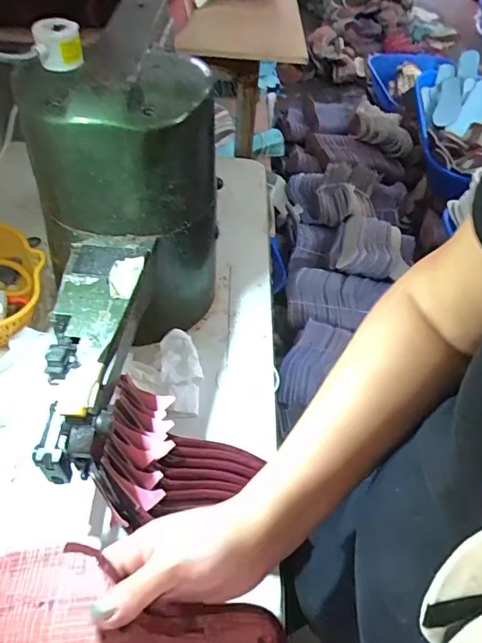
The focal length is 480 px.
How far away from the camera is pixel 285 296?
5.200 feet

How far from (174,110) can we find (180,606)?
42.2 centimetres

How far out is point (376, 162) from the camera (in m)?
2.01

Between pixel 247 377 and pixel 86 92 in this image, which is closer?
pixel 86 92

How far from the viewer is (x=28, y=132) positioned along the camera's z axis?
18.64 inches

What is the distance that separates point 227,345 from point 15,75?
40.1 cm

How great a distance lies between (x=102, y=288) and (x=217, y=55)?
23.19 inches

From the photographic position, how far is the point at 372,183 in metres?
1.71

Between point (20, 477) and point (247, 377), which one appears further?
point (247, 377)

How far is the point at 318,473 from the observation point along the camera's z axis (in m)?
0.34

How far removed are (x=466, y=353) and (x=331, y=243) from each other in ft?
4.20

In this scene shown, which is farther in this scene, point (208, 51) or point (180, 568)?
point (208, 51)

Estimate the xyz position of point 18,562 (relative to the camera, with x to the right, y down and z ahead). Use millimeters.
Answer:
(-161, 173, 343)

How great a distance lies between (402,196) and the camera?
1721 mm

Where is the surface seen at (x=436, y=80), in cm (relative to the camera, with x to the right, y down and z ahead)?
(71.2, -87.8, 173.8)

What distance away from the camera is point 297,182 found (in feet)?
5.56

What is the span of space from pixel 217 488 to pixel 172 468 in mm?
50

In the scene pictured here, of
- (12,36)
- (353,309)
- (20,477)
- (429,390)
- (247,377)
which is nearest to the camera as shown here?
(429,390)

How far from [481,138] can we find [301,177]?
0.58 metres

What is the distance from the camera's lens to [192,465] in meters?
0.48

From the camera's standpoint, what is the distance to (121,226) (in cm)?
51.8

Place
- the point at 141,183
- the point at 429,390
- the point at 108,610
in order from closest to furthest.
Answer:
the point at 108,610 < the point at 429,390 < the point at 141,183

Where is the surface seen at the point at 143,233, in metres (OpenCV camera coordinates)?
(-0.108, -0.098, 0.528)
